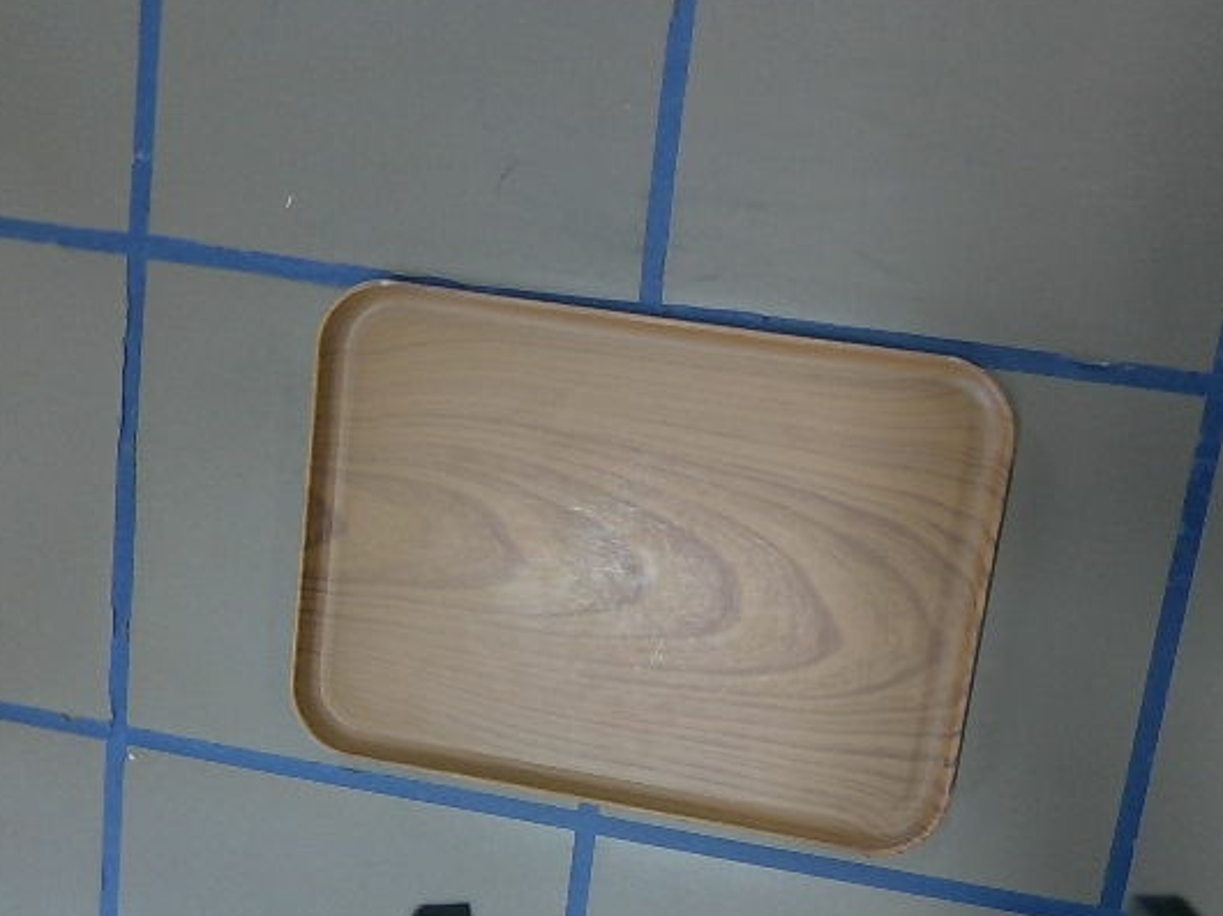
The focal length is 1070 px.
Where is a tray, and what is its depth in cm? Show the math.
Position in the image: (647, 566)
Edges: (305, 523), (984, 616)
Size in the image = sqrt((984 - 305)^2 + (616 - 523)^2) = 685 px
Actual size: about 31.5 cm
Distance from the camera = focal length * actual size / size in the image = 1070 * 31.5 / 685 = 49.2 cm
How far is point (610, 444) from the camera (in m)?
0.48
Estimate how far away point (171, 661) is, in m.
0.53
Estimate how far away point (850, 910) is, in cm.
50.1
